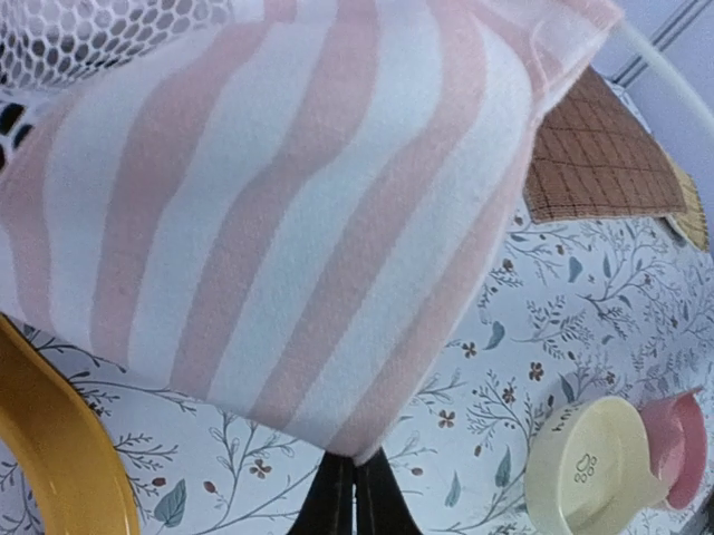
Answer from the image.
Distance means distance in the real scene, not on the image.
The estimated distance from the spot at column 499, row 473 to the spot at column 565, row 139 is 0.359 meters.
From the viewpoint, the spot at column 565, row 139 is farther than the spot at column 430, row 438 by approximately 0.147 meters.
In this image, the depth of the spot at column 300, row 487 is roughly 0.201 meters.
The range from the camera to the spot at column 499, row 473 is 0.237 meters.
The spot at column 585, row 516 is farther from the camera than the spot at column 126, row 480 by 0.058 meters.
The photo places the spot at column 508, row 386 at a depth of 0.265 meters.
